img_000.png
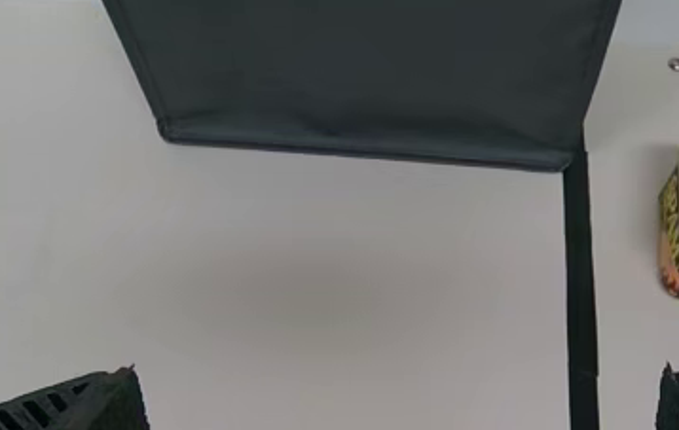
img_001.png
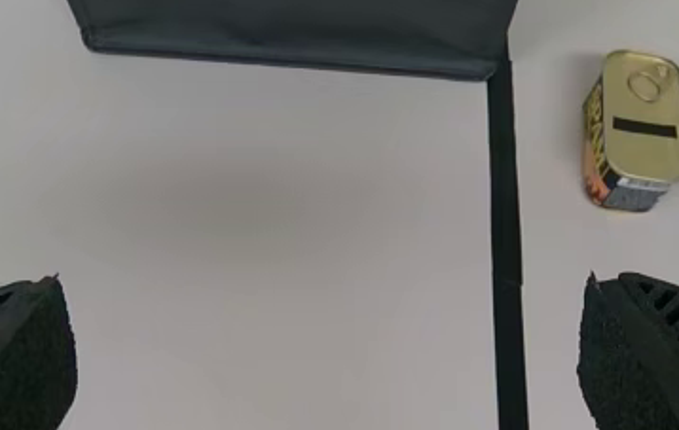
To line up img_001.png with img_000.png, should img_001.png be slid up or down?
down
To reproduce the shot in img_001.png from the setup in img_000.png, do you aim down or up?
down
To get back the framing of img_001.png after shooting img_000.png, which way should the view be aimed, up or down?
down
